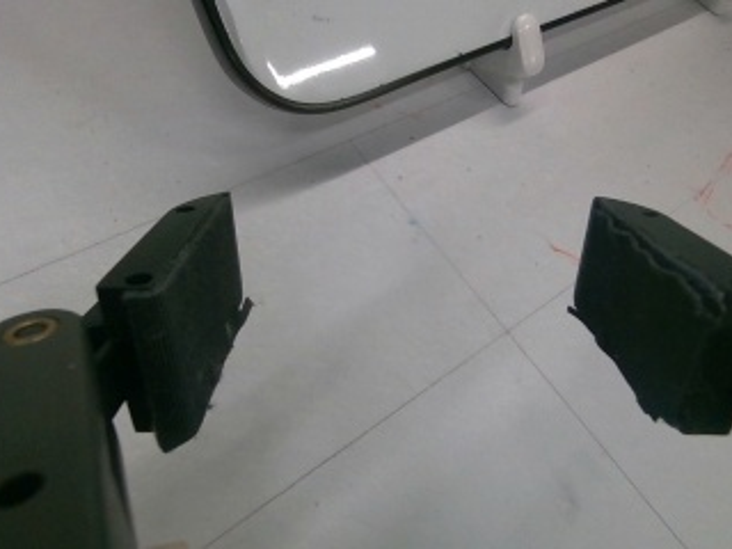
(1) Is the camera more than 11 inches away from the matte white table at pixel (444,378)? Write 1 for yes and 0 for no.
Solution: 0
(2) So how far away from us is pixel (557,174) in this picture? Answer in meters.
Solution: It's 0.197 meters away.
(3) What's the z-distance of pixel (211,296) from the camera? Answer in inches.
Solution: Pixel (211,296) sits about 3.6 inches away.
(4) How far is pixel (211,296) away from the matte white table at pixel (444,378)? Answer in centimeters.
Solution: About 8.2 centimeters.
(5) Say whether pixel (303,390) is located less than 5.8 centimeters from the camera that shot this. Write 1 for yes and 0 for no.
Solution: 0
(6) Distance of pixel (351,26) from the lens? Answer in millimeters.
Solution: 156 millimeters or so.
